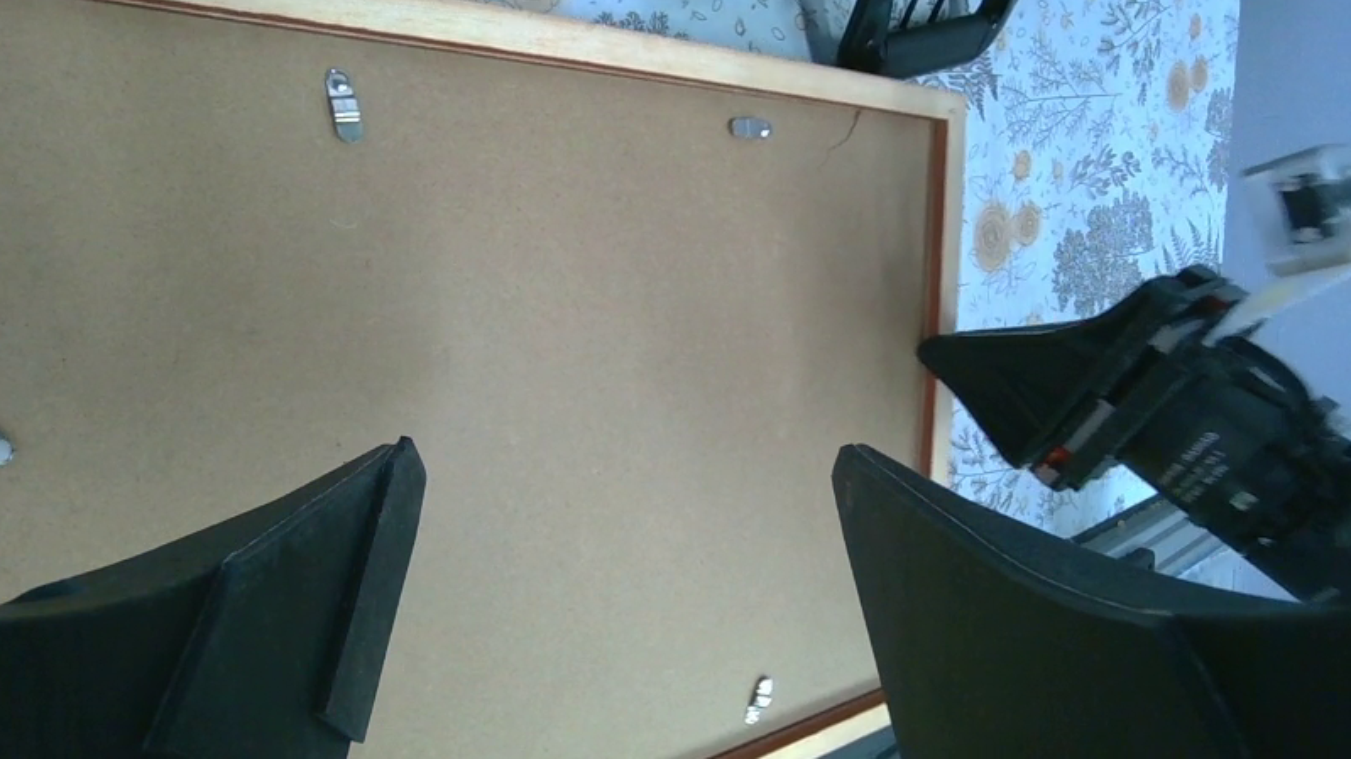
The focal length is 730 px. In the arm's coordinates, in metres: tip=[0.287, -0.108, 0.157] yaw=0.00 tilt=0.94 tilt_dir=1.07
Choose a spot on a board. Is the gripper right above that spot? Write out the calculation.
Board: at (572, 286)
Spot straight below the gripper: (422, 386)
Error right in the picture ≈ 0.060 m
Error up in the picture ≈ 0.037 m
Picture right, in the arm's axes = (cos(yaw), sin(yaw)) = (cos(0.00), sin(0.00)) = (1.000, 0.000)
Picture up, in the arm's axes = (-sin(yaw), cos(yaw)) = (0.000, 1.000)
Move = error right × picture right + error up × picture up = 0.060 × (1.000, 0.000) + 0.037 × (0.000, 1.000) = (0.060, 0.037) m
Target = tip + move = (0.287, -0.108) + (0.060, 0.037) = (0.347, -0.071) m
Length of the move = √(0.060² + 0.037²) = 0.070 m
Lined up (within 0.02 m)? 0.070 ≥ 0.02, so no
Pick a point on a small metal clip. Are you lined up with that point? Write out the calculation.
Small metal clip: at (337, 81)
Spot straight below the gripper: (422, 386)
Error right in the picture ≈ -0.028 m
Error up in the picture ≈ 0.103 m
Picture right, in the arm's axes = (cos(yaw), sin(yaw)) = (cos(0.00), sin(0.00)) = (1.000, 0.000)
Picture up, in the arm's axes = (-sin(yaw), cos(yaw)) = (0.000, 1.000)
Move = error right × picture right + error up × picture up = -0.028 × (1.000, 0.000) + 0.103 × (0.000, 1.000) = (-0.028, 0.103) m
Target = tip + move = (0.287, -0.108) + (-0.028, 0.103) = (0.259, -0.005) m
Length of the move = √((-0.028)² + 0.103²) = 0.107 m
Lined up (within 0.02 m)? 0.107 ≥ 0.02, so no
